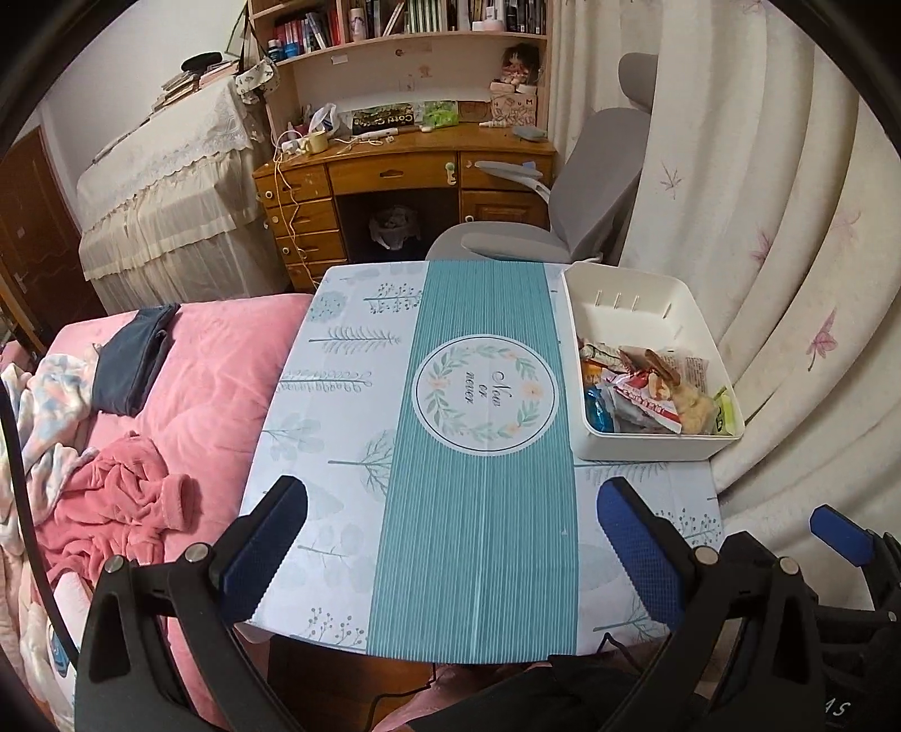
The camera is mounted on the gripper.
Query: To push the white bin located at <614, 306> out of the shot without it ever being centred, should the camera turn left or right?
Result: Left.
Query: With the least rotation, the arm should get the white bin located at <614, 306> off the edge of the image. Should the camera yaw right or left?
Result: Left.
